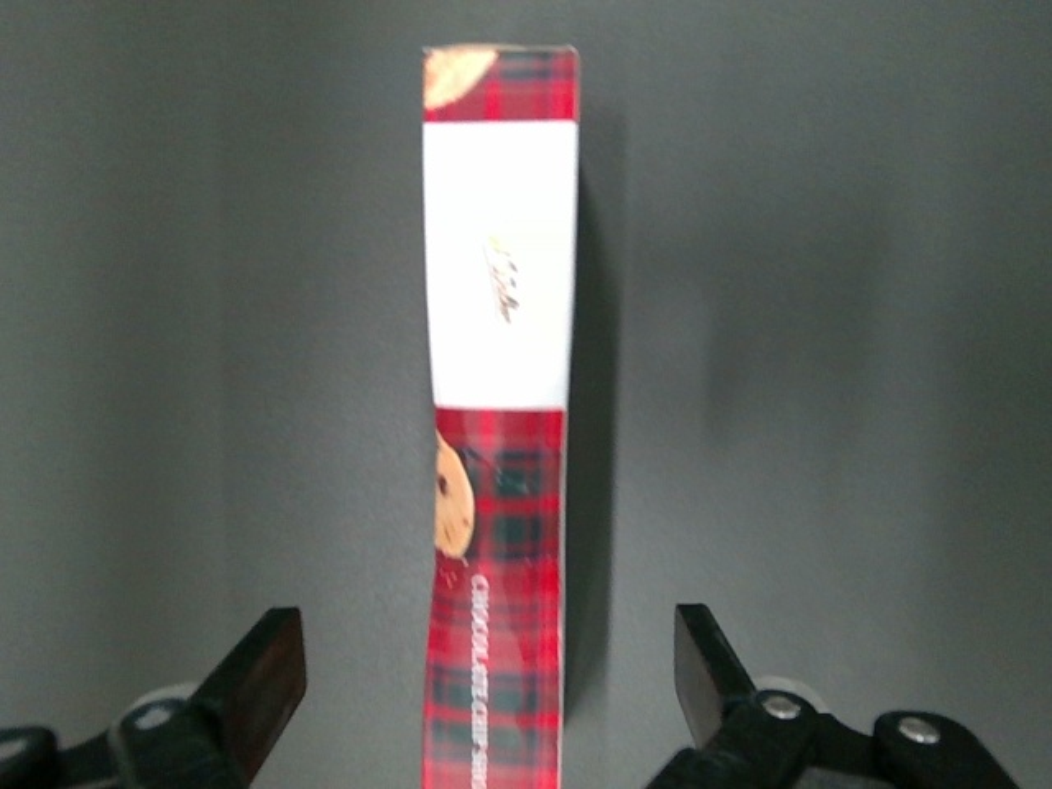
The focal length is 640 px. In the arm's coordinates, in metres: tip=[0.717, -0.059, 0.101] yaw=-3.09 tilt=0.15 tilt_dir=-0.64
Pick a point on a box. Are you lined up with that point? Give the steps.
Box: pixel (498, 492)
Where the gripper would land: (490, 592)
Offset right in the image ≈ 0.002 m
Offset up in the image ≈ 0.028 m
Image right, in the arm's axes = (cos(yaw), sin(yaw)) = (cos(-3.09), sin(-3.09)) = (-0.999, -0.052)
Image up, in the arm's axes = (-sin(yaw), cos(yaw)) = (0.052, -0.999)
Move = offset right × image right + offset up × image up = 0.002 × (-0.999, -0.052) + 0.028 × (0.052, -0.999) = (-0.001, -0.028) m
Target = tip + move = (0.717, -0.059) + (-0.001, -0.028) = (0.716, -0.087) m
Distance to move = √((-0.001)² + (-0.028)²) = 0.028 m
Lined up (within 0.02 m)? 0.028 ≥ 0.02, so no
